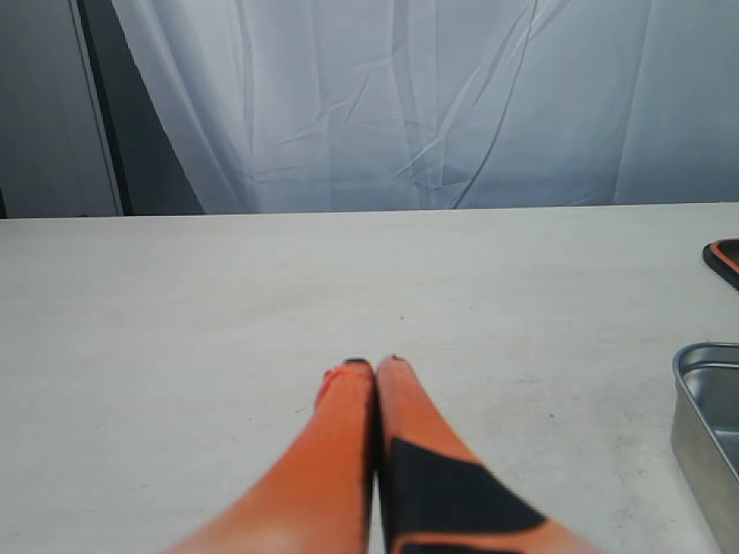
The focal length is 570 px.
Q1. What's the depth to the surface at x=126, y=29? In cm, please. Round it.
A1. 71 cm.

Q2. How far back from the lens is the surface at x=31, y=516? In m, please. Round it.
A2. 0.32 m.

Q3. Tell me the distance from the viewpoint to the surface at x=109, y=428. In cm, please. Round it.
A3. 38 cm.

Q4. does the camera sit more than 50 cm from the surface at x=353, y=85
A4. Yep.

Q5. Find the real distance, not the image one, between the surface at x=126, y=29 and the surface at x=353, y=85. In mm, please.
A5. 290 mm.

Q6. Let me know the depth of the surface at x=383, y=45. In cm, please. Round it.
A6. 70 cm.

